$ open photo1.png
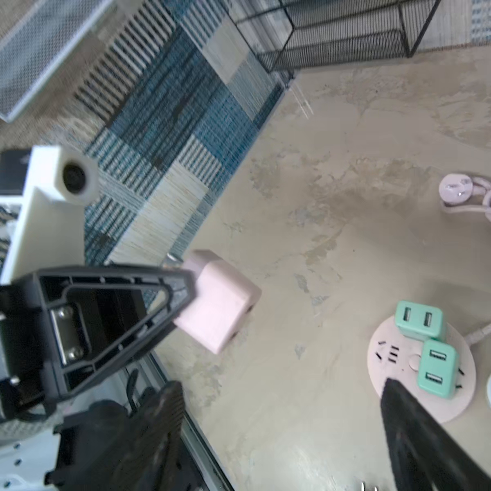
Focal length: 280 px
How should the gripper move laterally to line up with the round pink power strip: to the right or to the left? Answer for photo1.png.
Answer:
right
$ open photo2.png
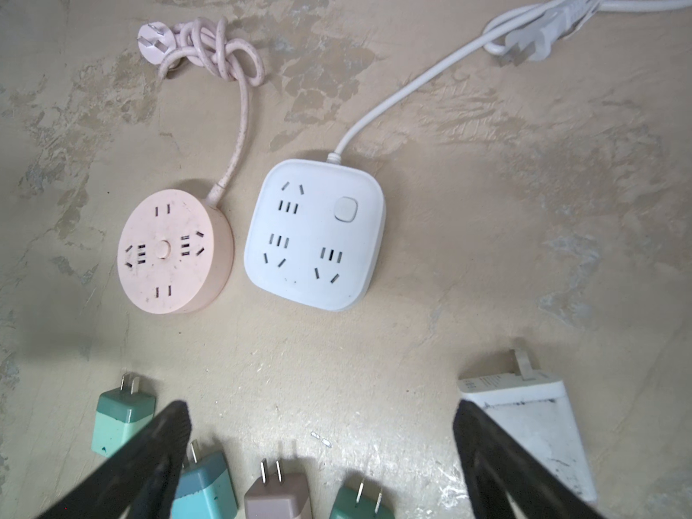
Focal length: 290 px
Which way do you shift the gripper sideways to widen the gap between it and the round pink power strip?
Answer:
right
